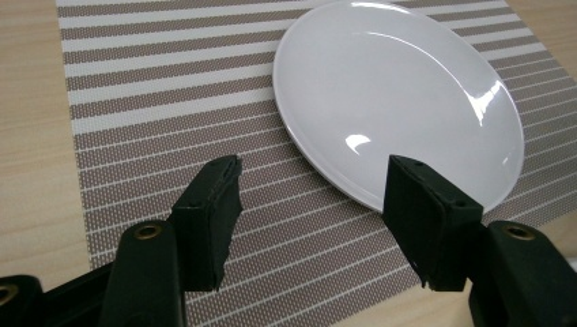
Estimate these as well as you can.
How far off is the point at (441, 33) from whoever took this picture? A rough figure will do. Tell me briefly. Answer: 10in from the camera.
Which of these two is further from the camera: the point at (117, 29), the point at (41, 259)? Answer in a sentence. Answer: My answer is the point at (117, 29).
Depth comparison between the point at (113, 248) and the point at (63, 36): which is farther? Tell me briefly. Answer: Probably the point at (63, 36).
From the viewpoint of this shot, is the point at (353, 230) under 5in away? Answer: no
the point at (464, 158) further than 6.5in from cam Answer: yes
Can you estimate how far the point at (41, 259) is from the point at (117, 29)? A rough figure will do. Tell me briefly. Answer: Approximately 6in.
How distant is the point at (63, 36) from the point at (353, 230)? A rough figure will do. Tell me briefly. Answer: Estimated: 9in.
